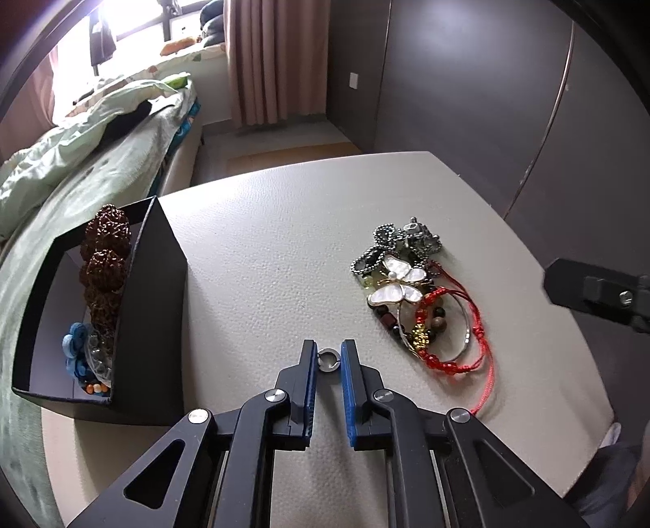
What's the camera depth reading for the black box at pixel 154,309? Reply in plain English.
Maybe 100 mm.
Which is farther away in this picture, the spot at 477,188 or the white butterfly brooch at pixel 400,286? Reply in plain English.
That would be the spot at 477,188.
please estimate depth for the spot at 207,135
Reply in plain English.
Somewhere near 1288 mm.
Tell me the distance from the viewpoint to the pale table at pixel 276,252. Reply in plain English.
166 mm.
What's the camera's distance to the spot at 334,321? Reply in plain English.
138 mm or so.
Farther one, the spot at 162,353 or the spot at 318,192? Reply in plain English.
I think the spot at 318,192.
